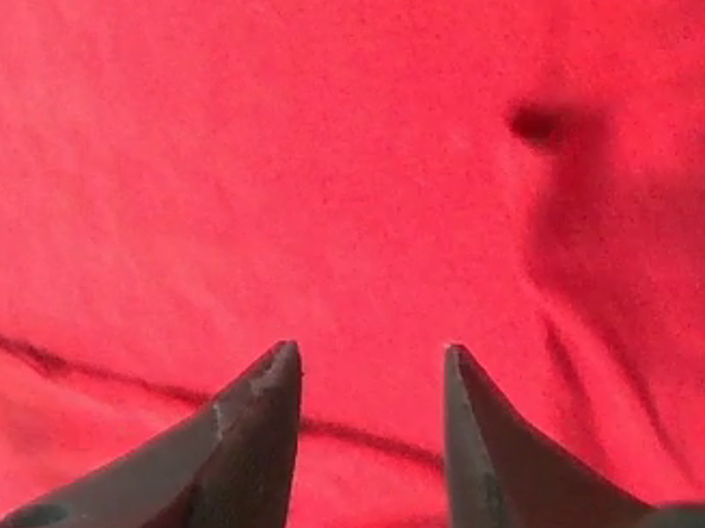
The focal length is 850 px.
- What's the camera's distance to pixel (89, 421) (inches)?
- 14.9 inches
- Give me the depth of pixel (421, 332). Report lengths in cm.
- 23.4 centimeters
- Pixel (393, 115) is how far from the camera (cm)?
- 21.2 centimeters
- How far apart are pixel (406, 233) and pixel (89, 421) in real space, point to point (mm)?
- 215 millimeters
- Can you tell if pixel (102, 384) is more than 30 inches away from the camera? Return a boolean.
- false
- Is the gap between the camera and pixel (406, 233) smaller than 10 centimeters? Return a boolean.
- false
